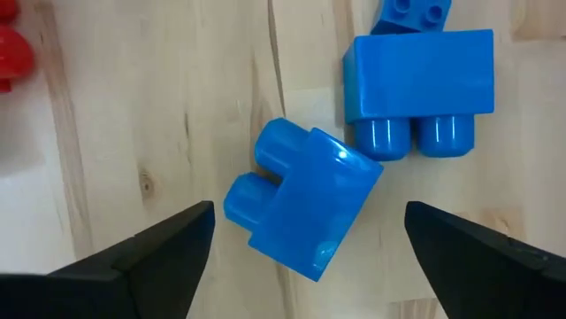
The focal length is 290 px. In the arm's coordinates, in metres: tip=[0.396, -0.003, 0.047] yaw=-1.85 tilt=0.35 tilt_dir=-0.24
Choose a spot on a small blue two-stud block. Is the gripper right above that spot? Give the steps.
Small blue two-stud block: pixel (301, 210)
Where the gripper would land: (308, 203)
Error right in the image ≈ -0.003 m
Error up in the image ≈ -0.003 m
Image right, in the arm's axes = (cos(yaw), sin(yaw)) = (cos(-1.85), sin(-1.85)) = (-0.276, -0.961)
Image up, in the arm's axes = (-sin(yaw), cos(yaw)) = (0.961, -0.276)
Move = error right * image right + error up * image up = -0.003 * (-0.276, -0.961) + (-0.003) * (0.961, -0.276) = (-0.002, 0.004) m
Goal = tip + move = (0.396, -0.003) + (-0.002, 0.004) = (0.394, 0.001) m
Distance to move = sqrt((-0.002)^2 + 0.004^2) = 0.004 m
Lined up (within 0.02 m)? 0.004 < 0.02, so yes
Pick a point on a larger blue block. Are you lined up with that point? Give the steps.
Larger blue block: pixel (416, 79)
Where the gripper would land: (308, 203)
Error right in the image ≈ 0.049 m
Error up in the image ≈ 0.057 m
Image right, in the arm's axes = (cos(yaw), sin(yaw)) = (cos(-1.85), sin(-1.85)) = (-0.276, -0.961)
Image up, in the arm's axes = (-sin(yaw), cos(yaw)) = (0.961, -0.276)
Move = error right * image right + error up * image up = 0.049 * (-0.276, -0.961) + 0.057 * (0.961, -0.276) = (0.041, -0.063) m
Goal = tip + move = (0.396, -0.003) + (0.041, -0.063) = (0.437, -0.066) m
Distance to move = sqrt(0.041^2 + (-0.063)^2) = 0.075 m
Lined up (within 0.02 m)? 0.075 >= 0.02, so no
